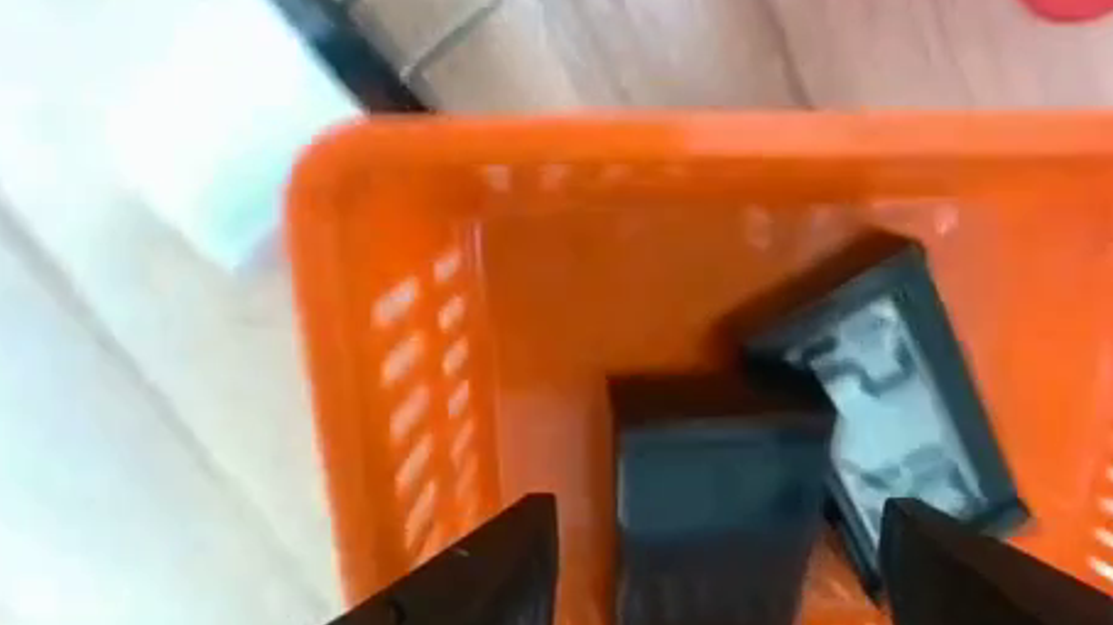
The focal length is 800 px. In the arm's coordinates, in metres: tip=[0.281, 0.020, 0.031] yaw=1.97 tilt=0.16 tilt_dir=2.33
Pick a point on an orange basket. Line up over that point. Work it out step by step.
Orange basket: at (425, 241)
Going straight down, the gripper lands at: (699, 480)
Offset right in the picture ≈ -0.040 m
Offset up in the picture ≈ 0.037 m
Picture right, in the arm's axes = (cos(yaw), sin(yaw)) = (cos(1.97), sin(1.97)) = (-0.389, 0.921)
Picture up, in the arm's axes = (-sin(yaw), cos(yaw)) = (-0.921, -0.389)
Move = offset right × picture right + offset up × picture up = -0.040 × (-0.389, 0.921) + 0.037 × (-0.921, -0.389) = (-0.019, -0.051) m
Target = tip + move = (0.281, 0.020) + (-0.019, -0.051) = (0.262, -0.031) m
Distance to move = √((-0.019)² + (-0.051)²) = 0.054 m
Lined up before moving (within 0.02 m)? 0.054 ≥ 0.02, so no
